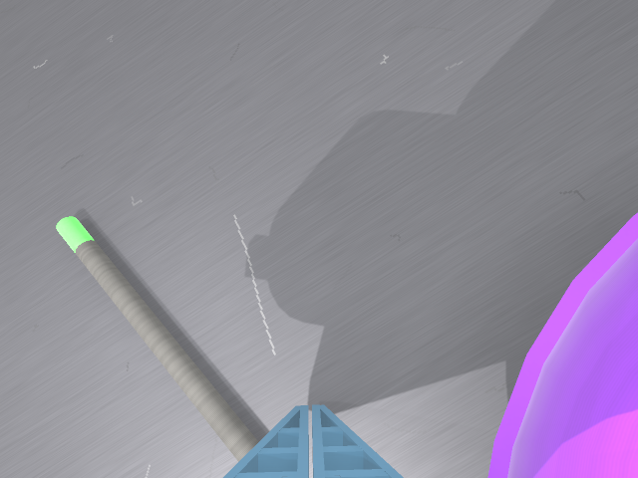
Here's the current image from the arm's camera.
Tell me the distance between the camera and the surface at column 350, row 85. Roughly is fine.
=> 15cm
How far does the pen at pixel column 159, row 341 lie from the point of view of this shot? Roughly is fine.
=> 13cm
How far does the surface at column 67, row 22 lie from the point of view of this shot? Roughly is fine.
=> 18cm
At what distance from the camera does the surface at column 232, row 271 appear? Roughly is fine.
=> 14cm
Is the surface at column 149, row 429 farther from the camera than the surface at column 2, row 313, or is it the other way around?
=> the surface at column 2, row 313
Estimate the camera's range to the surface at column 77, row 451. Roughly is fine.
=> 14cm
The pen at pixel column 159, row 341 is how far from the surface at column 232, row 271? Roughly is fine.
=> 3cm
